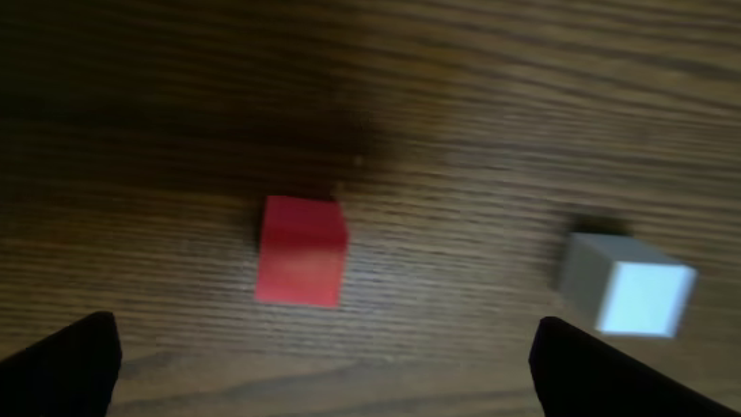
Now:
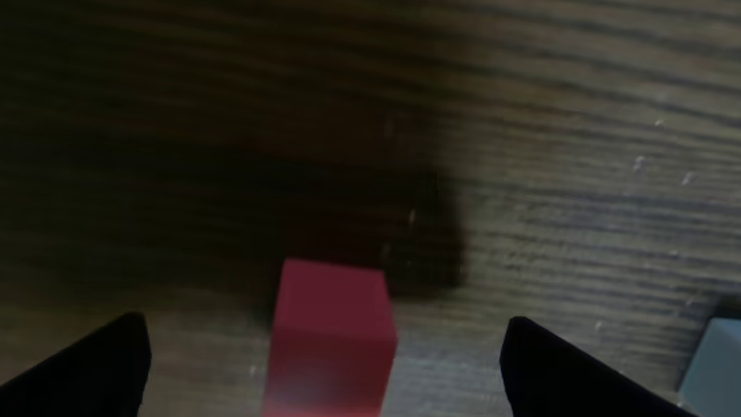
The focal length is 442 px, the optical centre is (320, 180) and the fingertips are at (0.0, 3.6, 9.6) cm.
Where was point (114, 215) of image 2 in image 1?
[141, 164]
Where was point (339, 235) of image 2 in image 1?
[306, 176]
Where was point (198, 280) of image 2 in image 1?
[203, 214]
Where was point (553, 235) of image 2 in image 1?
[458, 173]
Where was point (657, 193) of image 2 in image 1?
[525, 141]
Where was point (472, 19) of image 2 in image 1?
[392, 21]
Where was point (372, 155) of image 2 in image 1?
[328, 116]
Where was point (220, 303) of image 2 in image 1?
[219, 233]
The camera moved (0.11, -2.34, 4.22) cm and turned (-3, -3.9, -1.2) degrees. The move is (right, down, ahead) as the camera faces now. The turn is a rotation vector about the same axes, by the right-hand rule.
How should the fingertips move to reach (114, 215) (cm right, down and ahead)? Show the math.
In image 1: (141, 164)
Lens distortion: small
With the camera's turn undone = (141, 164) rotated by (3, 3.9, 1.2) degrees = (175, 138)
Parallax in y = 138 − 215 = -77 px
Pixels from centre = 138 − 180 = -42 px
Depth = (focal length × move down − pixels from centre × move ahead) / parallax = (442 × (-2.34) − (-42) × 4.22) / (-77) = (-1034.28 − (-177.24)) / (-77) = -857.04 / (-77) = 11.1 cm
Right of the camera = (x − centre x) × depth / focal length = (114 − 320) × 11.1 / 442 = -5.2 cm
Down from the camera = (y − centre y) × depth / focal length = (215 − 180) × 11.1 / 442 = 0.9 cm
From the fingertips = (right, down, depth) − fingertips = (-5.2, 0.9, 11.1) − (0.0, 3.6, 9.6) = (-5.2, -2.7, 1.5) cm
Between the fingers? no
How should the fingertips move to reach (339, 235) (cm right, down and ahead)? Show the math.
In image 1: (306, 176)
Lens distortion: small
With the camera's turn undone = (306, 176) rotated by (3, 3.9, 1.2) degrees = (336, 153)
Parallax in y = 153 − 235 = -82 px
Pixels from centre = 153 − 180 = -27 px
Depth = (focal length × move down − pixels from centre × move ahead) / parallax = (442 × (-2.34) − (-27) × 4.22) / (-82) = (-1034.28 − (-113.94)) / (-82) = -920.34 / (-82) = 11.2 cm
Right of the camera = (x − centre x) × depth / focal length = (339 − 320) × 11.2 / 442 = 0.5 cm
Down from the camera = (y − centre y) × depth / focal length = (235 − 180) × 11.2 / 442 = 1.4 cm
From the fingertips = (right, down, depth) − fingertips = (0.5, 1.4, 11.2) − (0.0, 3.6, 9.6) = (0.5, -2.2, 1.6) cm
Between the fingers? no
